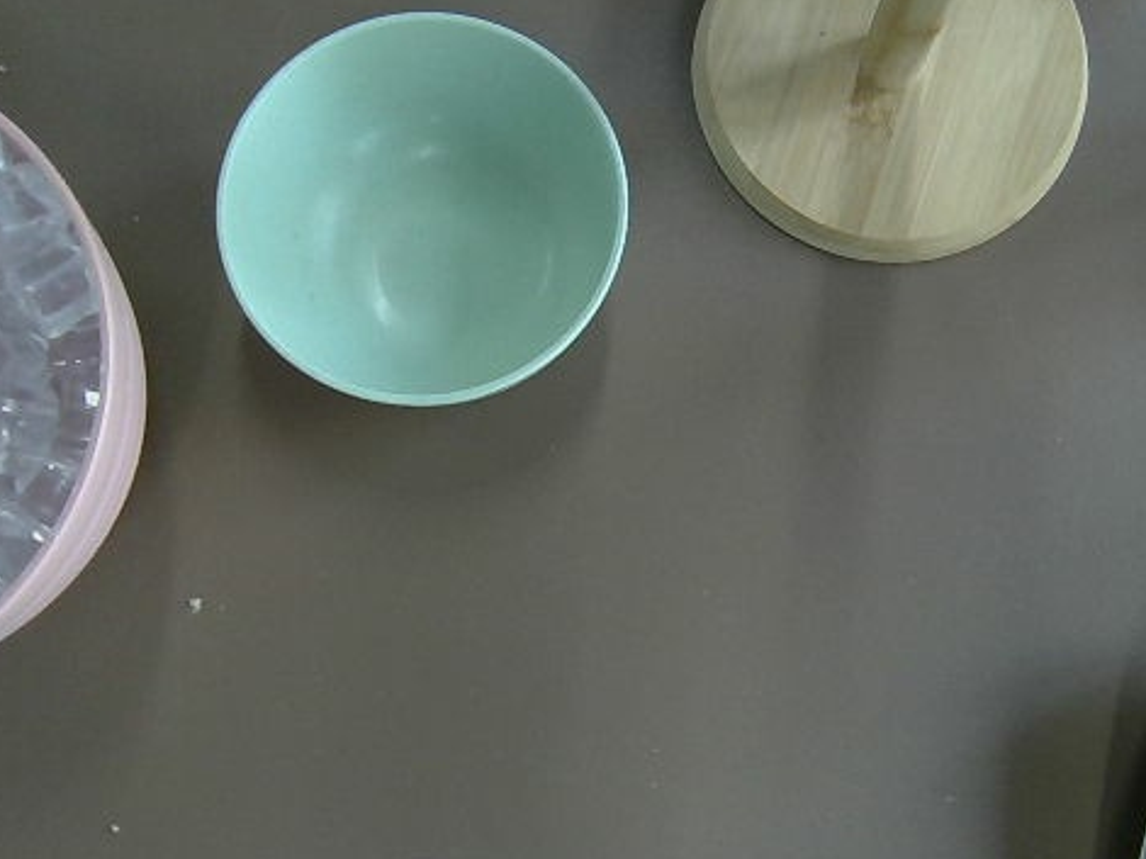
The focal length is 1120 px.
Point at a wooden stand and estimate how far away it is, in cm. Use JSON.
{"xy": [891, 59], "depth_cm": 40.3}
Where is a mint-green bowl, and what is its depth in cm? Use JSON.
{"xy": [427, 186], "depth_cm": 41.3}
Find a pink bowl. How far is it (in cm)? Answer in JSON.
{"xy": [105, 473], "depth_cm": 33.0}
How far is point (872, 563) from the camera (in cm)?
41.2
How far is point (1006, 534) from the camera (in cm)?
41.5
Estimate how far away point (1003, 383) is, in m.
0.422
